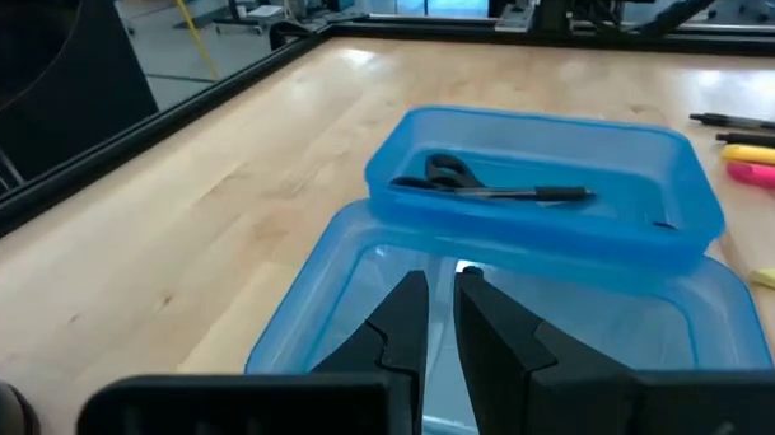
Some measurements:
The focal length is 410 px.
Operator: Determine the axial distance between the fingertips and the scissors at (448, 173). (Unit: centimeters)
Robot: The approach-axis offset between the TCP and the scissors at (448, 173) is 23.4 centimeters.
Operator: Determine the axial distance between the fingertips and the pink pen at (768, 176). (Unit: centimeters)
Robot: The approach-axis offset between the TCP and the pink pen at (768, 176) is 21.2 centimeters.
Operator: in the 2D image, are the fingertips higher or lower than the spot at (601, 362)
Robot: In the 2D image, the fingertips appear higher than the spot at (601, 362).
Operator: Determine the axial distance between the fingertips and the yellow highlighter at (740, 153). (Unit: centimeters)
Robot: The approach-axis offset between the TCP and the yellow highlighter at (740, 153) is 24.7 centimeters.
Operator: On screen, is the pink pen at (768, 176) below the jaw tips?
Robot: No.
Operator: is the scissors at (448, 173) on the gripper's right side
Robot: Yes.
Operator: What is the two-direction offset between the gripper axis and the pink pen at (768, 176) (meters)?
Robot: To line the gripper up with the pink pen at (768, 176) in its own frame, it should move 0.278 meters to the right and 0.027 meters down.
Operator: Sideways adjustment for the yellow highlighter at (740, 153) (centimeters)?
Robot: The lateral shift required before the jaws line up with the yellow highlighter at (740, 153) is 28.1 centimeters to the right.
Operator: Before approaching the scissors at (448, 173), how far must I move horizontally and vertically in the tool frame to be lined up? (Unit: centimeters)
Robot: To line the gripper up with the scissors at (448, 173) in its own frame, it should move 3.2 centimeters to the right and 3.2 centimeters down.
